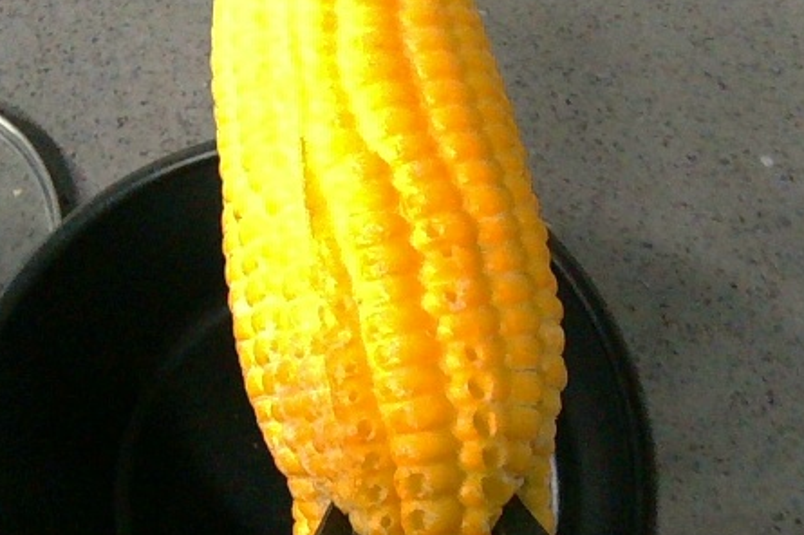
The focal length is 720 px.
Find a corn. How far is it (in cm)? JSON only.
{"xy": [396, 311], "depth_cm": 8.5}
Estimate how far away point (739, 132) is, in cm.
25.7
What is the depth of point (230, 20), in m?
0.105
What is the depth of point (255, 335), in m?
0.095
